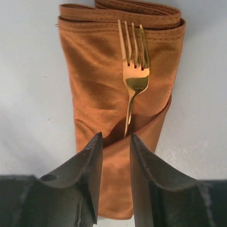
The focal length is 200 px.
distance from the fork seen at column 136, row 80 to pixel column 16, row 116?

~8 inches

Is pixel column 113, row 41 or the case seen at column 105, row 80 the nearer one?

Pixel column 113, row 41 is closest.

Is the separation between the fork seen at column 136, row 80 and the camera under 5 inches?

no

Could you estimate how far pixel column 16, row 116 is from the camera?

11 inches from the camera.

